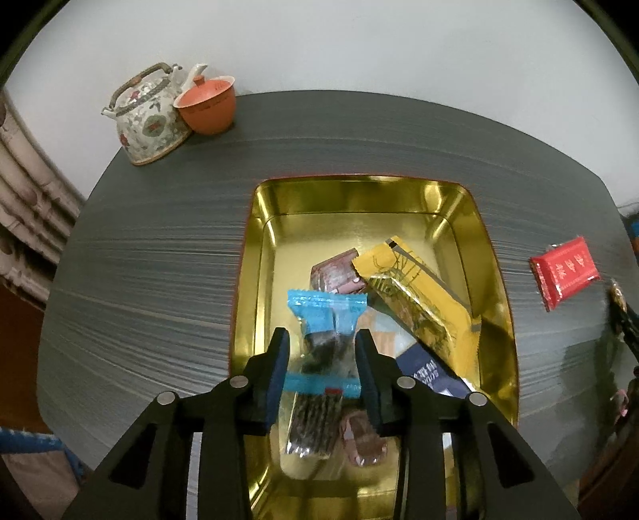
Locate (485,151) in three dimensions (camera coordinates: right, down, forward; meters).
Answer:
(0.240, -0.173, 0.271)

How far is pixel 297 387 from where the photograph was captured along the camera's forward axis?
124mm

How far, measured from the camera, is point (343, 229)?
21.2 cm

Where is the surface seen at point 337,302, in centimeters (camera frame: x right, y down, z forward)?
(0.9, 1.7, 13.3)

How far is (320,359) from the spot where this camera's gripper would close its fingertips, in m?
0.014

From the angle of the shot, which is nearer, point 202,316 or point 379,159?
point 202,316

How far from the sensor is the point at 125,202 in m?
0.249

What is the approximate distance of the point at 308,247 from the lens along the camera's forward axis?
205 millimetres

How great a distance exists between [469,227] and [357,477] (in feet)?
0.700

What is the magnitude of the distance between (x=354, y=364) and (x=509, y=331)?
0.108 m

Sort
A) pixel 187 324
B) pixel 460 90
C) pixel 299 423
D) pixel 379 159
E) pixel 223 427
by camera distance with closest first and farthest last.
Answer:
1. pixel 223 427
2. pixel 299 423
3. pixel 187 324
4. pixel 379 159
5. pixel 460 90

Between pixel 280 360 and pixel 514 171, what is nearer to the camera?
pixel 280 360

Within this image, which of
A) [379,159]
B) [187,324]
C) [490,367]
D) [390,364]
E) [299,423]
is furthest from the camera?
[379,159]

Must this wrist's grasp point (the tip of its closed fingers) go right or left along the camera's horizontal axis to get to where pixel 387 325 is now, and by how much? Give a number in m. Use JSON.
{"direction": "right", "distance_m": 0.043}

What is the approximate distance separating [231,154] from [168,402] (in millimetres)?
284

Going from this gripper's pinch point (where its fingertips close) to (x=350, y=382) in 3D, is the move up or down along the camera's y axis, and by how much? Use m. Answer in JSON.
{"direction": "down", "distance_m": 0.026}

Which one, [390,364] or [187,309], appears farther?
[187,309]

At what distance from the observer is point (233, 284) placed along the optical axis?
19.6 cm

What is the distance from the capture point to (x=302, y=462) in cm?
13.7

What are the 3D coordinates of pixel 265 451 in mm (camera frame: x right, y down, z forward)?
(-40, 130, 139)

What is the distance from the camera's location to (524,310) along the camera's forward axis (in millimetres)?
177

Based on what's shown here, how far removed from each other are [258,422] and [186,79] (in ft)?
1.401

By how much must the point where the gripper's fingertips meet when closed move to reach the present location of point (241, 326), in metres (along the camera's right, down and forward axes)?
(-0.048, -0.001, 0.011)

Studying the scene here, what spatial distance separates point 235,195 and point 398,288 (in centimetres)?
18.9

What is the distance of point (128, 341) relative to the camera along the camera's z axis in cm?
17.4

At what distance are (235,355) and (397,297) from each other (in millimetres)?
99

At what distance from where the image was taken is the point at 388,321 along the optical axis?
0.495 feet
